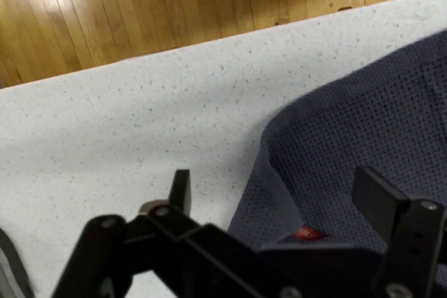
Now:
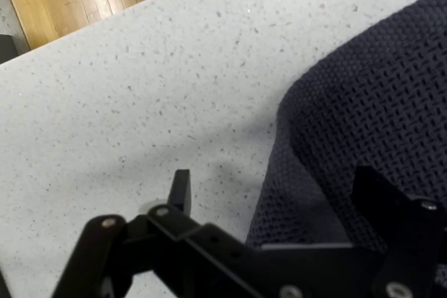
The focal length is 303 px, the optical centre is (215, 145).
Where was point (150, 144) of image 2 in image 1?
[164, 150]
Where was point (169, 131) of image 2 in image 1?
[180, 141]
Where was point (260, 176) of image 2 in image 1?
[244, 173]
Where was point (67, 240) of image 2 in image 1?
[86, 220]
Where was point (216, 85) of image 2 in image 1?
[217, 113]
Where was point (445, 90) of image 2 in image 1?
[356, 128]
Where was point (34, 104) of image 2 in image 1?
[63, 115]
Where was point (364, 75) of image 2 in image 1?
[312, 115]
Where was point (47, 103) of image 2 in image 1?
[76, 115]
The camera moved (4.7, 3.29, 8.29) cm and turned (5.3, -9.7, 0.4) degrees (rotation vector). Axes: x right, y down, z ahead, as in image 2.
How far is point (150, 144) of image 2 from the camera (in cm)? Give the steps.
Same point in image 1: (164, 150)
Lens distortion: small
Without the rotation = (164, 150) rotated by (-5.3, 9.7, -0.4) degrees = (216, 178)
Parallax in x = 216 − 150 = 66 px
Pixels from centre = 216 − 215 = 1 px
Depth = (focal length × move right − pixels from centre × move ahead) / parallax = (303 × 4.7 − 1 × 8.29) / 66 = (1424.1 − 8.29) / 66 = 1415.81 / 66 = 21.5 cm
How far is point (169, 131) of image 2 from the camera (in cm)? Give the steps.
Same point in image 1: (180, 141)
Lens distortion: small
Without the rotation = (180, 141) rotated by (-5.3, 9.7, -0.4) degrees = (232, 169)
Parallax in x = 232 − 169 = 63 px
Pixels from centre = 232 − 215 = 17 px
Depth = (focal length × move right − pixels from centre × move ahead) / parallax = (303 × 4.7 − 17 × 8.29) / 63 = (1424.1 − 140.93) / 63 = 1283.17 / 63 = 20.4 cm
